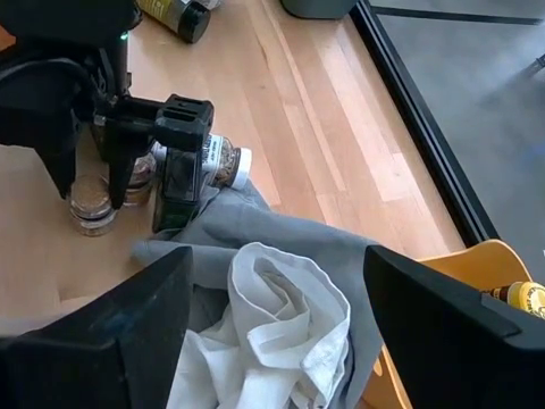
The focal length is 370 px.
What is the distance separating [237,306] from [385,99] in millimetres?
428

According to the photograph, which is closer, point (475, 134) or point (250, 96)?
point (250, 96)

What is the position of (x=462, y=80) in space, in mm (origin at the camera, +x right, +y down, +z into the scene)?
(1140, -750, 2305)

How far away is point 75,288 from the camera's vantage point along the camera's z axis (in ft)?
0.997

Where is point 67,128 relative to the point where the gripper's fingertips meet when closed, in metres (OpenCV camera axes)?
(-0.121, -0.063, 0.095)

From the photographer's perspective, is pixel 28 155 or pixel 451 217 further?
pixel 451 217

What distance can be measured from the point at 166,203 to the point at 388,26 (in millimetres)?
2374

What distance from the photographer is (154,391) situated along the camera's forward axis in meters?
0.074

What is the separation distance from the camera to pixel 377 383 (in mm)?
305

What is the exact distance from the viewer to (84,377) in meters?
0.048

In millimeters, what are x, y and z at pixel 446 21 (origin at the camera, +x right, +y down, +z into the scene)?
(1162, -1231, 2552)

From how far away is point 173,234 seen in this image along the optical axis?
0.329 meters

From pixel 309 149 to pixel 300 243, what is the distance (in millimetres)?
197

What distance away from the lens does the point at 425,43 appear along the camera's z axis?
91.79 inches

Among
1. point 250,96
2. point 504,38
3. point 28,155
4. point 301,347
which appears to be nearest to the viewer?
point 301,347

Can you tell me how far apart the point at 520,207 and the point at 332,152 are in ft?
6.288

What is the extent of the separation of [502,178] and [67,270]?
2219 millimetres

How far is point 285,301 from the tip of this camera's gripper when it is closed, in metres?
0.173

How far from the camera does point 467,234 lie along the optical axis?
1.645 ft

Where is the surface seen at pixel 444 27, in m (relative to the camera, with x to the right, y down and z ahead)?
(1.124, -1.162, 2.501)

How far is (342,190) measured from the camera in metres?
0.464

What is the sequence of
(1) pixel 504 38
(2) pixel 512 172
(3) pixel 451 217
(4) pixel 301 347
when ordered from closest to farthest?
(4) pixel 301 347 < (3) pixel 451 217 < (2) pixel 512 172 < (1) pixel 504 38

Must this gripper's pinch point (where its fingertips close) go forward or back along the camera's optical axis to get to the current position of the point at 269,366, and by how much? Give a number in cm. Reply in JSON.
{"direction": "forward", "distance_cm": 13.8}

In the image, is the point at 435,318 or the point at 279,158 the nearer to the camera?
the point at 435,318

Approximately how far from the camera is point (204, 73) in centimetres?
46.1

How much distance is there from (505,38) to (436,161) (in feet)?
9.404

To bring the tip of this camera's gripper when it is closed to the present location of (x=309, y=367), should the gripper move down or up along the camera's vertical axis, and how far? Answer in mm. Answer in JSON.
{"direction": "down", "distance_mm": 75}
